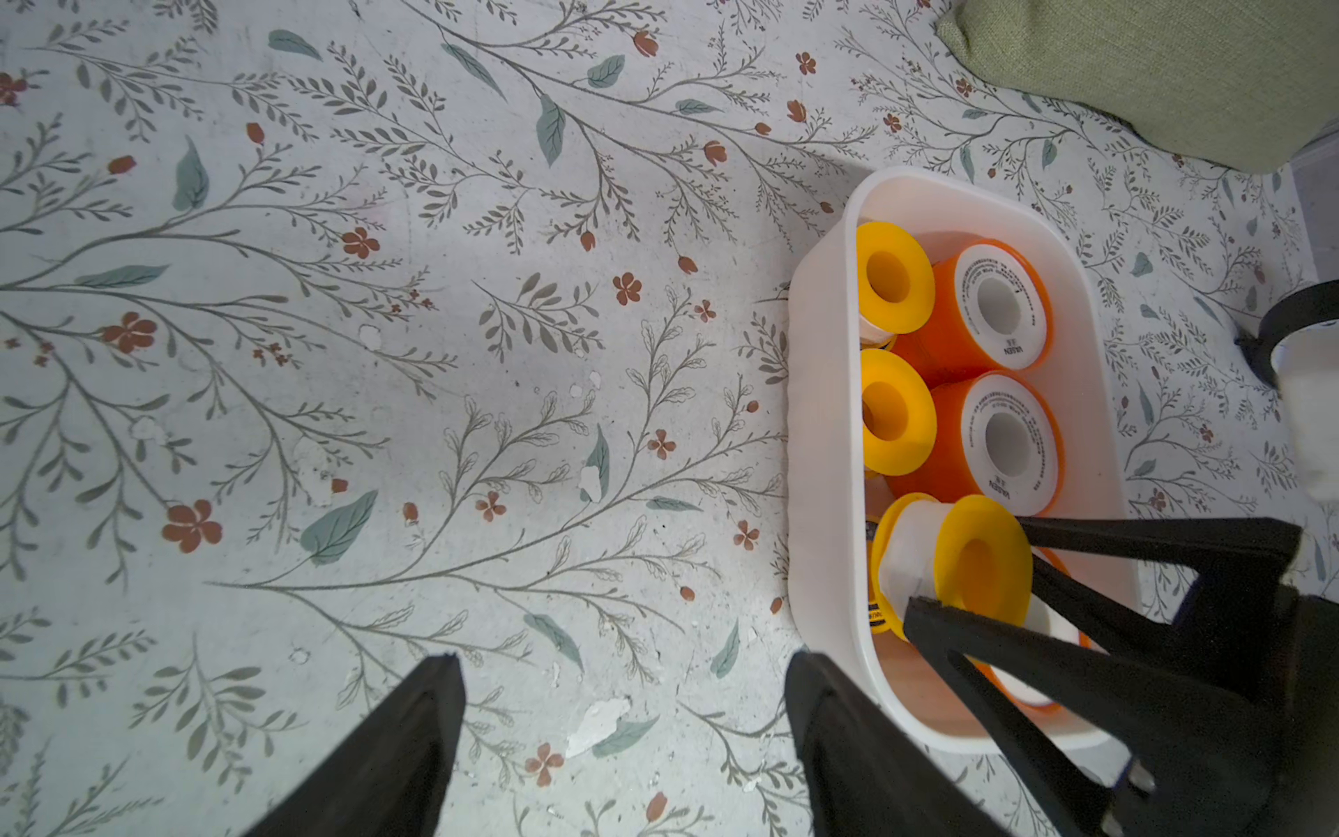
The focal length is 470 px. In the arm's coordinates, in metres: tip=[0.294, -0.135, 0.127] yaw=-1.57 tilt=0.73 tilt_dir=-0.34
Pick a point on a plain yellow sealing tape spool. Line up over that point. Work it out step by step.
Plain yellow sealing tape spool: at (978, 559)
Going straight down, the gripper lands at: (560, 595)
Offset right in the picture ≈ 0.148 m
Offset up in the picture ≈ 0.015 m
Picture right, in the arm's axes = (cos(yaw), sin(yaw)) = (cos(-1.57), sin(-1.57)) = (0.001, -1.000)
Picture up, in the arm's axes = (-sin(yaw), cos(yaw)) = (1.000, 0.001)
Move = offset right × picture right + offset up × picture up = 0.148 × (0.001, -1.000) + 0.015 × (1.000, 0.001) = (0.015, -0.148) m
New position = tip + move = (0.294, -0.135) + (0.015, -0.148) = (0.309, -0.283) m
Distance to move = √(0.015² + (-0.148)²) = 0.149 m
Already lined up (within 0.02 m)? 0.149 ≥ 0.02, so no
